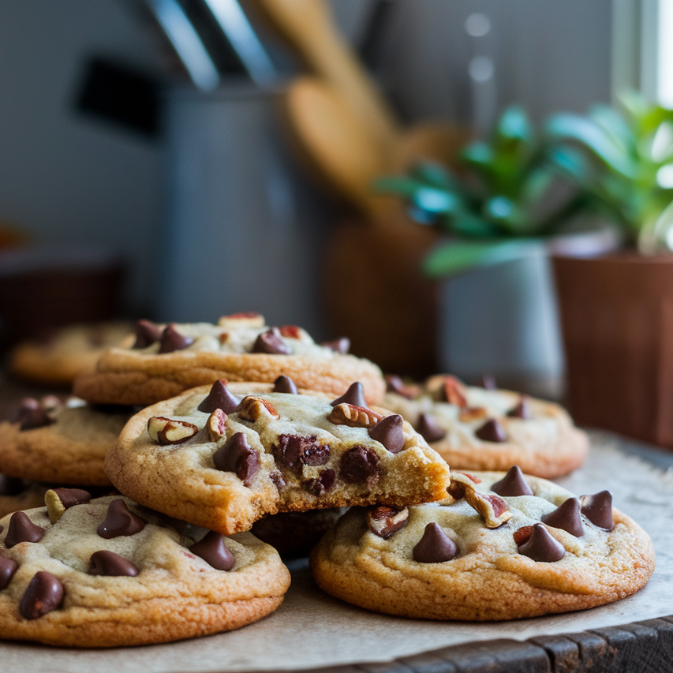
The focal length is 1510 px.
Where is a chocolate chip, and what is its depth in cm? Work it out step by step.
Position in the image: (300, 450)
Edge pixels: (273, 449), (330, 452)
Apparent size = √((330 − 273)² + (452 − 449)²) = 57 px
Physical size ≈ 1.4 cm
Distance from the camera = focal length × physical size / apparent size = 1510 × 1.4 / 57 = 37.1 cm
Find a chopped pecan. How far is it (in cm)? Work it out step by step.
Position in the image: (353, 415)
Edge pixels: (329, 413), (382, 418)
Apparent size = √((382 − 329)² + (418 − 413)²) = 53 px
Physical size ≈ 1.3 cm
Distance from the camera = focal length × physical size / apparent size = 1510 × 1.3 / 53 = 37.0 cm
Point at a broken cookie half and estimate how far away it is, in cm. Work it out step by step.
Position in the image: (270, 455)
Edge pixels: (108, 455), (443, 460)
Apparent size = √((443 − 108)² + (460 − 455)²) = 335 px
Physical size ≈ 8.1 cm
Distance from the camera = focal length × physical size / apparent size = 1510 × 8.1 / 335 = 36.5 cm
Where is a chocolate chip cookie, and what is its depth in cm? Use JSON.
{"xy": [101, 576], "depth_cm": 34.5}
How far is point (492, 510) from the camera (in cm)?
37.1
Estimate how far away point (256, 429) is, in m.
0.370
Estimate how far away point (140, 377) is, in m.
0.414
